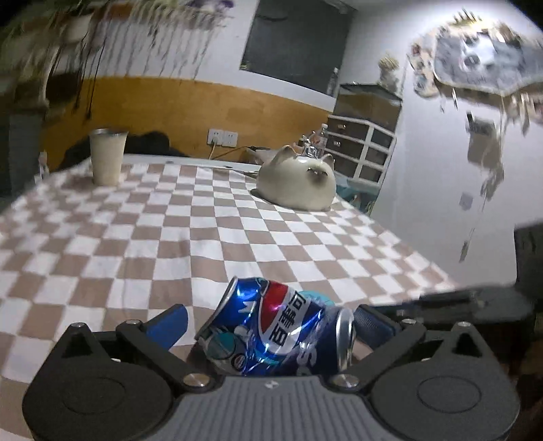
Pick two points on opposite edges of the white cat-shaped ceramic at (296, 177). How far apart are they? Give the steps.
Actual size ~ 16.8 cm
Opposite edges: (259, 170), (335, 186)
Size in pixels = sqrt((335 - 259)**2 + (186 - 170)**2) = 78 px
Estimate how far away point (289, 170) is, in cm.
48.0
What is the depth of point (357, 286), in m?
0.294
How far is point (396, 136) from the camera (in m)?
1.074
